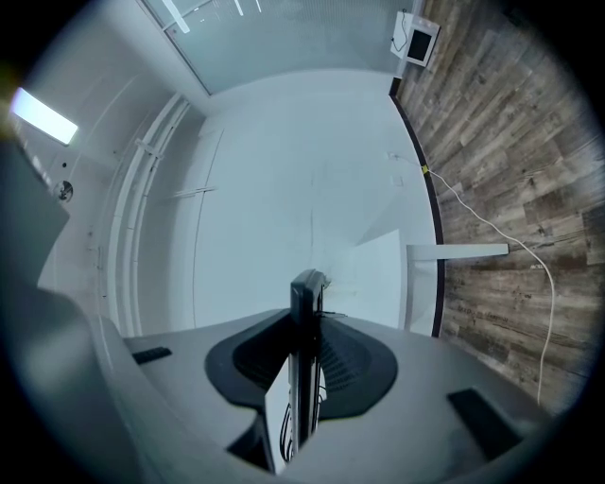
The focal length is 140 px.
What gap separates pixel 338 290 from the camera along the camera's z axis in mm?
989

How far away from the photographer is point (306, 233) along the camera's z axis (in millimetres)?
1095

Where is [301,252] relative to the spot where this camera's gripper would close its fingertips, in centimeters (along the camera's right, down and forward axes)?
(-1.1, 4.4, 97.1)

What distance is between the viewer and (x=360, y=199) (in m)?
1.080

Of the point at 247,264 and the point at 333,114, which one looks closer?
the point at 247,264

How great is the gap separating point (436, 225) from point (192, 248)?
2292 mm

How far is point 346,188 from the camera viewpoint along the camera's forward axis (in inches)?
43.66

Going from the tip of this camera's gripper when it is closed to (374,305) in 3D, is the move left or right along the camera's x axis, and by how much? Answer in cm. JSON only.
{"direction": "right", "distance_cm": 32.6}

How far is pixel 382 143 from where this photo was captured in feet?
3.734

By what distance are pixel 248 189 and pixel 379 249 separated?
3.893 feet

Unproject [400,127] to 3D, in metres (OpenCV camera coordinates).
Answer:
(1.068, -1.247, 1.151)

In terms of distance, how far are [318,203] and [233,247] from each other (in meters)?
0.802

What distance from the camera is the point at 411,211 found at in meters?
1.011

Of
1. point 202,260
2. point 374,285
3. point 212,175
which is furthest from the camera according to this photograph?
point 212,175

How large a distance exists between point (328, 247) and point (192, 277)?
1.335 meters

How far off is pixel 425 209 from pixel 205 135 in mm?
2780

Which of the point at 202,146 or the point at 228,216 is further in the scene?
the point at 202,146

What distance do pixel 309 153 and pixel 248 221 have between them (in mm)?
834

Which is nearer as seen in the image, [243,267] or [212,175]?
[243,267]

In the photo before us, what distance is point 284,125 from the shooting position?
4.305 feet

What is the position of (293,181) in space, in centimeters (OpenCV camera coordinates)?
(-8.6, -50.1, 118.1)

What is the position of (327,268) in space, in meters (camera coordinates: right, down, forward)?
(0.177, 0.213, 1.032)

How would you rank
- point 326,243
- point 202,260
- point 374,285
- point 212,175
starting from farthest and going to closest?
point 212,175
point 202,260
point 326,243
point 374,285

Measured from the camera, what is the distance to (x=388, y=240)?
479 mm

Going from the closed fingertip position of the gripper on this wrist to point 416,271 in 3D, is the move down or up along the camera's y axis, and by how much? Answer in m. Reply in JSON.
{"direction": "down", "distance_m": 0.053}

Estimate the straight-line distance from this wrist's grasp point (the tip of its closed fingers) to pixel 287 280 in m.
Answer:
0.995

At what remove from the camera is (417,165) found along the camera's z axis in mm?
1065
